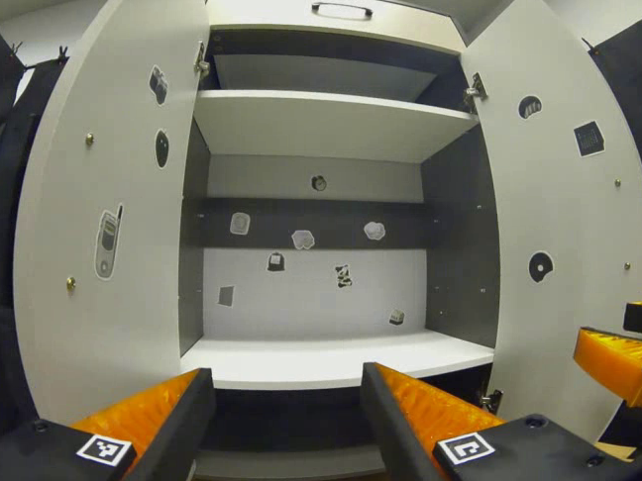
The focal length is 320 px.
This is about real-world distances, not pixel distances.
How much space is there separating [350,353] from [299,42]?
677 millimetres

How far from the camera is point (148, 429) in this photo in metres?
0.085

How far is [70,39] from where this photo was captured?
745mm

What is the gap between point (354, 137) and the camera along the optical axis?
60.6 cm

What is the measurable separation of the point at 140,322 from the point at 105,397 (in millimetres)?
100

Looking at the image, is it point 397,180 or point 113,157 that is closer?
point 113,157

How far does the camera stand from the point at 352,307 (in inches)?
29.09

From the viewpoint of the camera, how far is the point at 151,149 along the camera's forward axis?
10.54 inches

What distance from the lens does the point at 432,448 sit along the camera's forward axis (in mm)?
79

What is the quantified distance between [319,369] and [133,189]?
369 mm

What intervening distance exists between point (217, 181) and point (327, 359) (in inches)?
19.58

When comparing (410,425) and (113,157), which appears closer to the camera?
(410,425)

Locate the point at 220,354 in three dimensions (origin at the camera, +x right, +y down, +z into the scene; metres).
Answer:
(-0.164, 0.221, 0.483)

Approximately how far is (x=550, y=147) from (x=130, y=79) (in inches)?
19.64

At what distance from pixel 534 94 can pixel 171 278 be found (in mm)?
585

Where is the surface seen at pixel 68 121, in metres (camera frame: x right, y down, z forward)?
(-0.140, -0.076, 0.124)

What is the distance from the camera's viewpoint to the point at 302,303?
722 millimetres

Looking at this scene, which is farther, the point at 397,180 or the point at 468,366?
the point at 397,180

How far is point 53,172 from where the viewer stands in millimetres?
119

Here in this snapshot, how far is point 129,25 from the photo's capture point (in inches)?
6.24

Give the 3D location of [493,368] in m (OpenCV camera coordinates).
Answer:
(0.295, 0.244, 0.435)

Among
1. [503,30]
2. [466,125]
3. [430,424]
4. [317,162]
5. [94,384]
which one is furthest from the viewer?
[317,162]

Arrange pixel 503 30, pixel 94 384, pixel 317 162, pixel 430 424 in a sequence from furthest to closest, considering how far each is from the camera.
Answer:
pixel 317 162 → pixel 503 30 → pixel 94 384 → pixel 430 424
